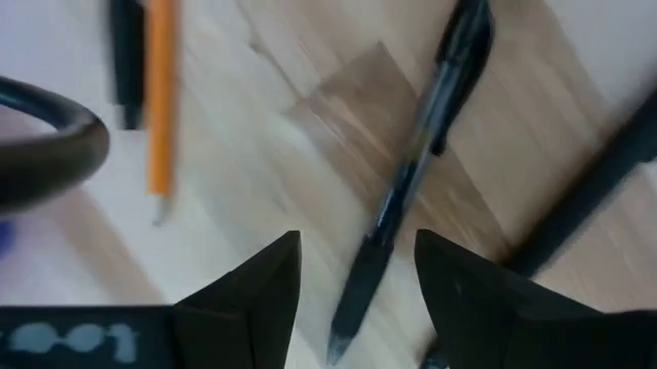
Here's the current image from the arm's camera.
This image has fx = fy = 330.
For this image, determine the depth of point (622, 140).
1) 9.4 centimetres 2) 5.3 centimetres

1

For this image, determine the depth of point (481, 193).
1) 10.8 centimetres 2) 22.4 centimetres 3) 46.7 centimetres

1

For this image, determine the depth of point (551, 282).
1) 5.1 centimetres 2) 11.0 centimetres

2

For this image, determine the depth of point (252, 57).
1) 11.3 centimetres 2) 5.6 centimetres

1

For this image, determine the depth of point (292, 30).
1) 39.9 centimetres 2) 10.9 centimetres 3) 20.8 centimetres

2

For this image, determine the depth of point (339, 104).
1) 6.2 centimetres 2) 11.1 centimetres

2

